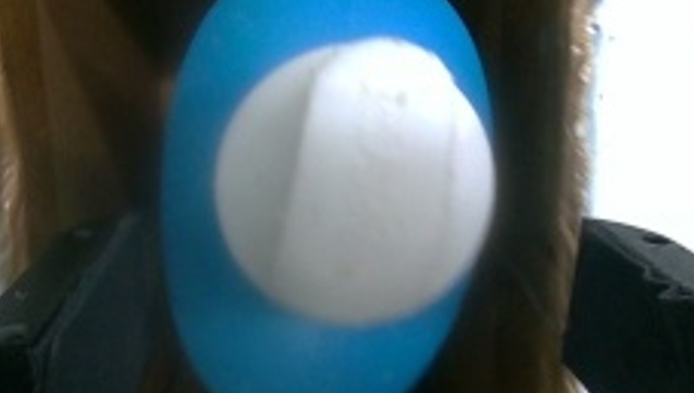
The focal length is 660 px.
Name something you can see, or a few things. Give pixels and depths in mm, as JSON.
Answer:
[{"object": "blue bottle", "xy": [324, 205], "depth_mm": 74}]

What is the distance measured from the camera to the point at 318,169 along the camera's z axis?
0.073 m

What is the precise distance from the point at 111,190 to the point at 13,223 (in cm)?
6.4

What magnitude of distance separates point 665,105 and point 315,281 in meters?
0.249

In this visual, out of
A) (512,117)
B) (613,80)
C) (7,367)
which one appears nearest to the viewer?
(7,367)

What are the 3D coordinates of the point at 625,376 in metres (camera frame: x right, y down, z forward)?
(0.035, 0.023, 0.085)

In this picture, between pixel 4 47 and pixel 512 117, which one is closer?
pixel 4 47

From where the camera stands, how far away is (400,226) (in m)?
0.075

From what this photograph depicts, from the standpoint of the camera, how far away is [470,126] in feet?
0.242

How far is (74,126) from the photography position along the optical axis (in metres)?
0.139

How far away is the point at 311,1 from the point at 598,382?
69mm

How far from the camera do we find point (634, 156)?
0.283 metres

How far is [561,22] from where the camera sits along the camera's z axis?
4.34 inches

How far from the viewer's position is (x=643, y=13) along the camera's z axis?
0.276 m

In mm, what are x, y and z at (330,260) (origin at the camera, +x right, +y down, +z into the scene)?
(-2, 7, 76)

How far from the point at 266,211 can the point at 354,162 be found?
12mm

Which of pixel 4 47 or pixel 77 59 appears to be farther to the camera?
pixel 77 59

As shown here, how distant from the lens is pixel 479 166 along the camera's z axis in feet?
0.248
